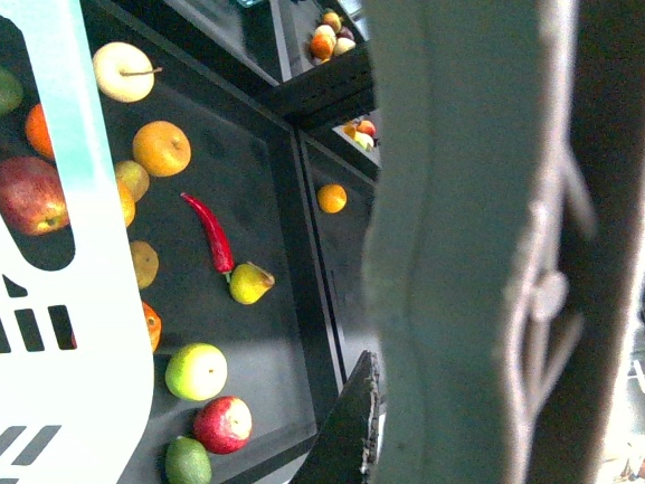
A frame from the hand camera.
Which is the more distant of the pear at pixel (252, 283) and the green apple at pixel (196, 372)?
pear

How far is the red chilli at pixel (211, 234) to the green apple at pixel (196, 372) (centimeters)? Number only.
25.4

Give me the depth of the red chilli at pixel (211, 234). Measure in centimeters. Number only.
75.5

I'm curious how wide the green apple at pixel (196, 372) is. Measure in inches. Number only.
3.2

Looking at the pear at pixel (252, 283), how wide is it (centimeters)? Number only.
7.2

